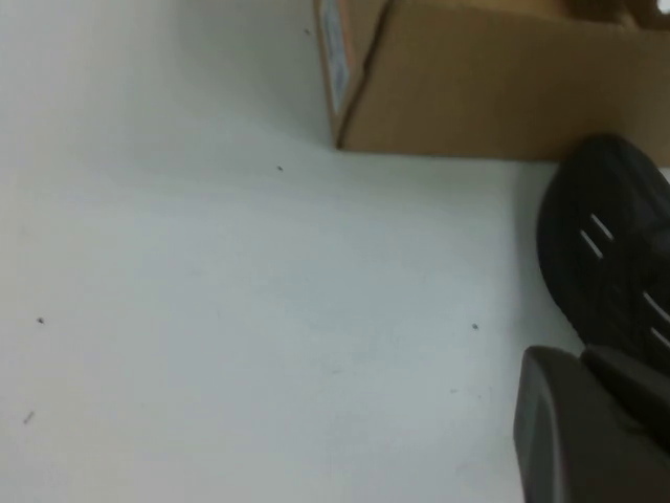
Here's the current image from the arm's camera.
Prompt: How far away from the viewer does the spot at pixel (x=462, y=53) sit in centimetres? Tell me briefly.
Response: Approximately 34.7 cm.

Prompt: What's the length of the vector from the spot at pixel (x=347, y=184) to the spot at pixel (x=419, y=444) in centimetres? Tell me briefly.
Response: Best guess: 17.0 cm.

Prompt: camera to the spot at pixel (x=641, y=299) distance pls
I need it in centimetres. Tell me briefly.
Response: Approximately 35.1 cm.

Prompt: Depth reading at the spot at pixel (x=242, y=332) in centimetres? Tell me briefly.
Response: Somewhere near 34.7 cm.

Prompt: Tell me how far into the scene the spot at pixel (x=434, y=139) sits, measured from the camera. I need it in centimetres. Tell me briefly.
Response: Around 41.4 cm.

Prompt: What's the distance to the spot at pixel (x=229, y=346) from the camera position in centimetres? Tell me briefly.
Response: Somewhere near 34.2 cm.

